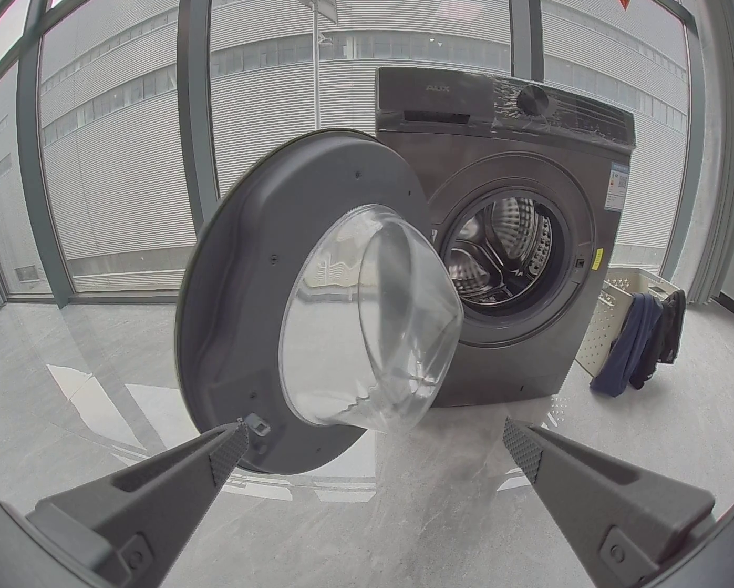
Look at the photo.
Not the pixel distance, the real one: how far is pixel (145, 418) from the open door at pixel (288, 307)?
About 88.2 centimeters
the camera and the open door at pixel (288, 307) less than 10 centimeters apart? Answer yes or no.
No
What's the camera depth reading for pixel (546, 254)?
About 59.4 centimeters
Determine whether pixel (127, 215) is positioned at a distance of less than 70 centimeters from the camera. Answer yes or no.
No
